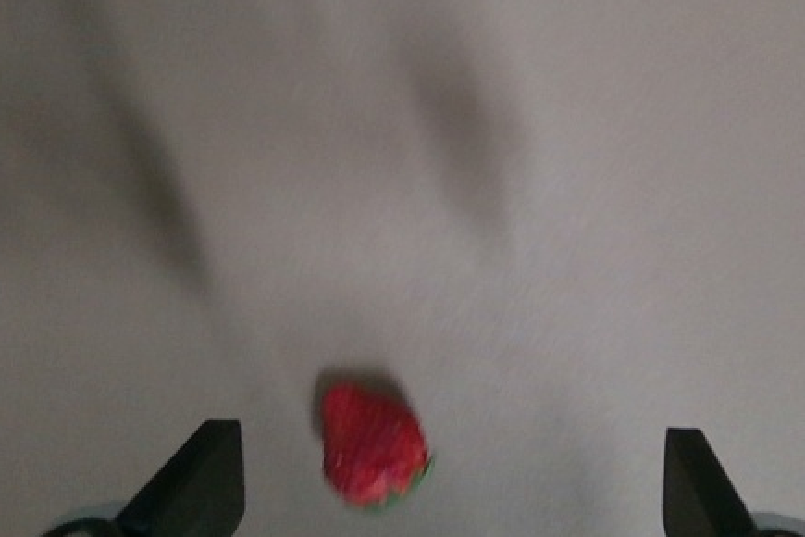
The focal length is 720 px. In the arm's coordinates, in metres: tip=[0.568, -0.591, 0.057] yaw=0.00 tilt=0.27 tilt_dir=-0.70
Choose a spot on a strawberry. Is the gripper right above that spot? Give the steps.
Strawberry: pixel (369, 445)
Going straight down, the gripper lands at: (424, 346)
Error right in the image ≈ -0.019 m
Error up in the image ≈ -0.022 m
Image right, in the arm's axes = (cos(yaw), sin(yaw)) = (cos(0.00), sin(0.00)) = (1.000, 0.000)
Image up, in the arm's axes = (-sin(yaw), cos(yaw)) = (0.000, 1.000)
Move = error right × image right + error up × image up = -0.019 × (1.000, 0.000) + (-0.022) × (0.000, 1.000) = (-0.019, -0.022) m
Goal = tip + move = (0.568, -0.591) + (-0.019, -0.022) = (0.549, -0.613) m
Length of the move = √((-0.019)² + (-0.022)²) = 0.029 m
Lined up (within 0.02 m)? 0.029 ≥ 0.02, so no
